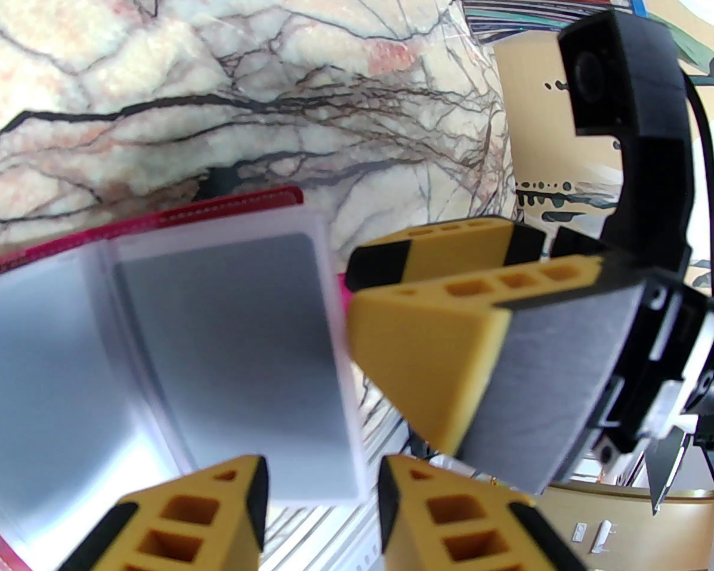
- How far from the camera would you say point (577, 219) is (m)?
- 0.520 m
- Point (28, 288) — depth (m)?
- 0.069 m
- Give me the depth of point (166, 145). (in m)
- 0.106 m
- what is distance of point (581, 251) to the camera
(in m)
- 0.124 m
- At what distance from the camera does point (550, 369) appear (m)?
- 0.075 m
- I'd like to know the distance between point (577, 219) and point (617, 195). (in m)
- 0.079 m
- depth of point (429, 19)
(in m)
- 0.255 m
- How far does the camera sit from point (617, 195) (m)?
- 0.468 m
